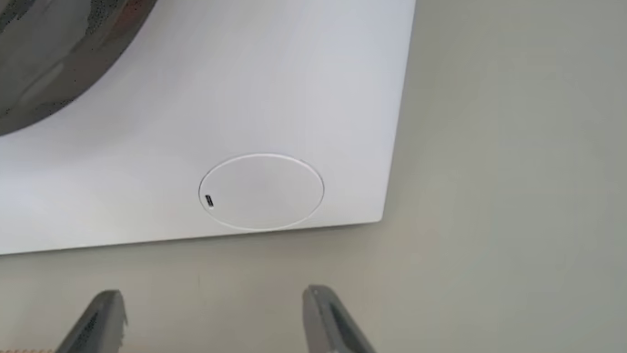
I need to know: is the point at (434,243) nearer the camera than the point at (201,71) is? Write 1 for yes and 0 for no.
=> 0
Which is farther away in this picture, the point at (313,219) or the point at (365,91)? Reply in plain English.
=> The point at (313,219) is further away.
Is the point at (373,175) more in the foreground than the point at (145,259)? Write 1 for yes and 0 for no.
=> 1
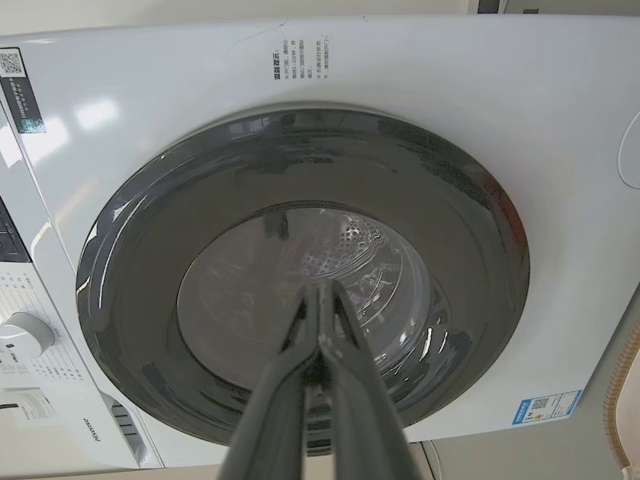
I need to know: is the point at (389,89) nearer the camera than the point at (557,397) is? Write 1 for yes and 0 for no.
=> 1
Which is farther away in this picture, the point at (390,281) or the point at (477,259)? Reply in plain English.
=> The point at (390,281) is further away.
